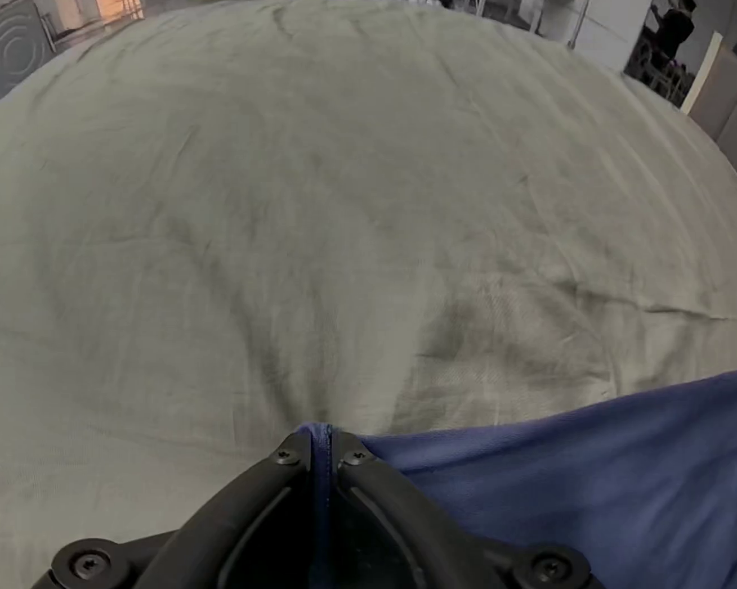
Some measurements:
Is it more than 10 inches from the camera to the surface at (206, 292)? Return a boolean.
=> False
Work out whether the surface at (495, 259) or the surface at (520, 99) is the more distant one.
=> surface at (520, 99)
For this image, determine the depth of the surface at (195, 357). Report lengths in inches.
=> 4.0
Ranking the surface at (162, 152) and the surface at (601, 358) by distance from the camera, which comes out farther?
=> surface at (162, 152)
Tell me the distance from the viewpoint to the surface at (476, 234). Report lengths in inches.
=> 5.7
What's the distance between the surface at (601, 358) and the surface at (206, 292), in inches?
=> 6.9
